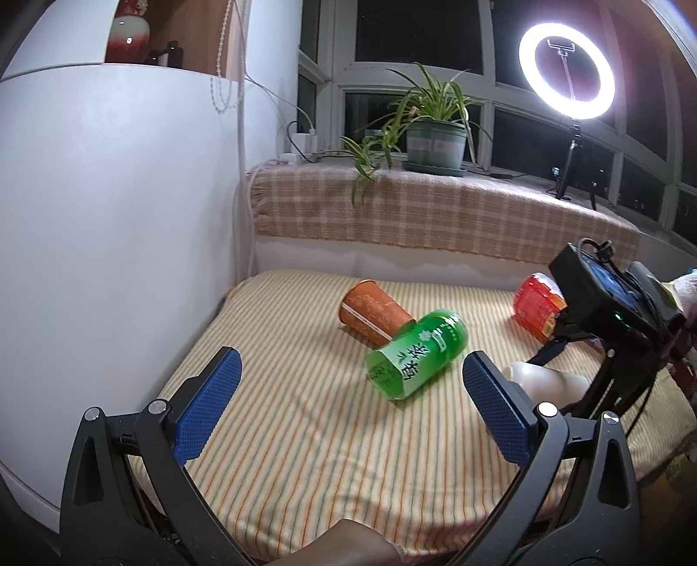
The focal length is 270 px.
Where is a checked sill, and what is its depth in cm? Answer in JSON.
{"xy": [436, 213], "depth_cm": 44.8}
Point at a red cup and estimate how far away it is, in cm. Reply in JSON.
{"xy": [536, 311], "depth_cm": 32.7}
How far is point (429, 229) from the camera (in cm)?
46.3
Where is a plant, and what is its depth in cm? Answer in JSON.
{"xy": [431, 131], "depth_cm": 46.4}
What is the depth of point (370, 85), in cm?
93.5
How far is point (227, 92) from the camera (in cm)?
36.2
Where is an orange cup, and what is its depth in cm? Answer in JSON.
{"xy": [375, 311], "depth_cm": 31.9}
